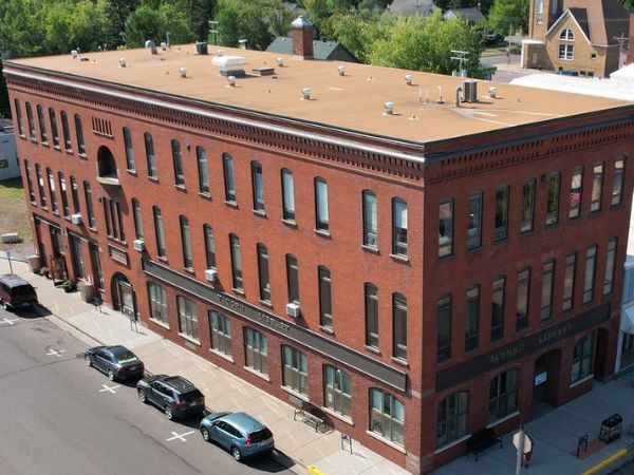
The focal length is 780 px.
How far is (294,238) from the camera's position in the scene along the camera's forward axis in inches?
1272

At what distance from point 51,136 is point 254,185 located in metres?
19.2

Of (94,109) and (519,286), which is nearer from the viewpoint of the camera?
(519,286)

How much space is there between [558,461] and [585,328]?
21.9 ft

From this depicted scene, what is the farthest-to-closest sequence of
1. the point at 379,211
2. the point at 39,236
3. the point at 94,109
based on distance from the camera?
the point at 39,236 > the point at 94,109 > the point at 379,211

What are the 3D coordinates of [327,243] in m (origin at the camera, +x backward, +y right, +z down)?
(-30.81, 0.40, 0.23)

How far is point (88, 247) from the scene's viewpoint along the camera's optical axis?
46812mm

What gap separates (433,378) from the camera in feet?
95.0

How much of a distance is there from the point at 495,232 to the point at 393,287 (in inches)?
172

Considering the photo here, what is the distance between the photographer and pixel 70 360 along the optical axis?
40.3 metres

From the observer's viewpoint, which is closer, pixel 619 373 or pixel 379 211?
pixel 379 211

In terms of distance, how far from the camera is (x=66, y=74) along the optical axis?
1698 inches

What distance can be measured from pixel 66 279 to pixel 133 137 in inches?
576

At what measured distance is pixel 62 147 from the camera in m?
46.1

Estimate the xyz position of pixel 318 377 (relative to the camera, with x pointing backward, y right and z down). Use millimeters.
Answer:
(-33250, 68, 5974)

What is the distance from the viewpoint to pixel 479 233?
28656mm

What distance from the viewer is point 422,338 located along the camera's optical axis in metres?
28.0

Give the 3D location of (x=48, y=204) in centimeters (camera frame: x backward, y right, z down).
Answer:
(-4975, -1717, -213)

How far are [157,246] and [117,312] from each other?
284 inches

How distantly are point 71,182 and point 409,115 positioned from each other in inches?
943

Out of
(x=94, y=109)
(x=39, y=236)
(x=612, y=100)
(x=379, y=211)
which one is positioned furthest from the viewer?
(x=39, y=236)

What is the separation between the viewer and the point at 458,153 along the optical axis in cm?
2664

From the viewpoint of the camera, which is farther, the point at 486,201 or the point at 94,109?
the point at 94,109
